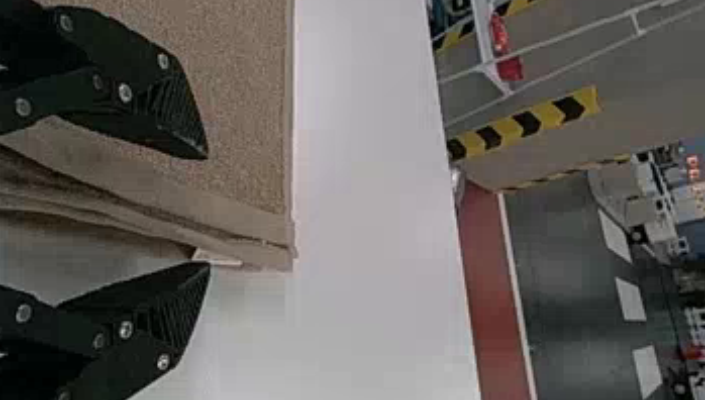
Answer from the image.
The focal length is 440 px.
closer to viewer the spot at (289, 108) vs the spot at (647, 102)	the spot at (289, 108)
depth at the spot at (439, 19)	2.47 m
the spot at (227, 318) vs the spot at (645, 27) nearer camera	the spot at (227, 318)
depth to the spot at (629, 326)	5.54 m
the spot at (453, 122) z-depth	2.24 m
